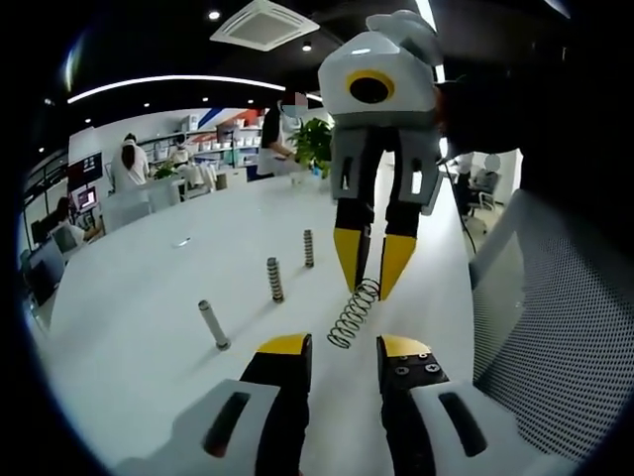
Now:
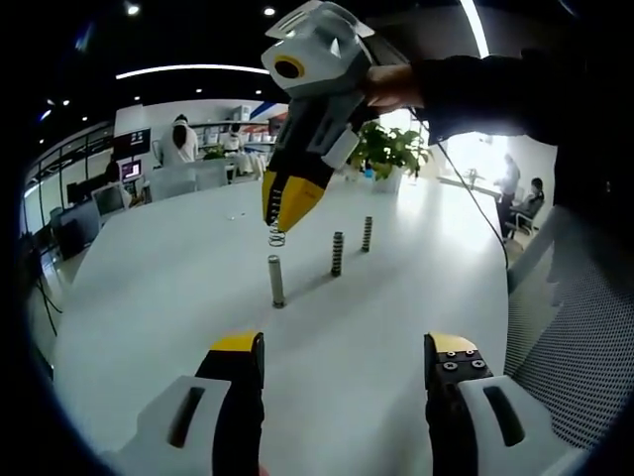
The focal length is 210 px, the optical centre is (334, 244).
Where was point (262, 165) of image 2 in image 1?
[212, 174]
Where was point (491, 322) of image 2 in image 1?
[455, 327]
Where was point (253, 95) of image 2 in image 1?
[200, 103]
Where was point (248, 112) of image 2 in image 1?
[196, 121]
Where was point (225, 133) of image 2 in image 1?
[173, 146]
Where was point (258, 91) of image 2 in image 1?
[205, 98]
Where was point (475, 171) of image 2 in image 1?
hidden
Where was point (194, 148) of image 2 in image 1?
[144, 166]
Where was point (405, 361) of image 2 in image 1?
[359, 389]
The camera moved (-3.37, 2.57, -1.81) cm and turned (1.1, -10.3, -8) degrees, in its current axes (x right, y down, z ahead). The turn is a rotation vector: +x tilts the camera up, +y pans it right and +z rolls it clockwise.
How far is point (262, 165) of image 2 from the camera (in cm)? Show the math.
In image 1: (212, 174)
Lens distortion: too large to triangulate
Depth by eye ≈ 249.2 cm
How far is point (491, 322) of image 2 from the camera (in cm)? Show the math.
In image 1: (455, 327)
Lens distortion: too large to triangulate
Depth by eye ≈ 19.1 cm
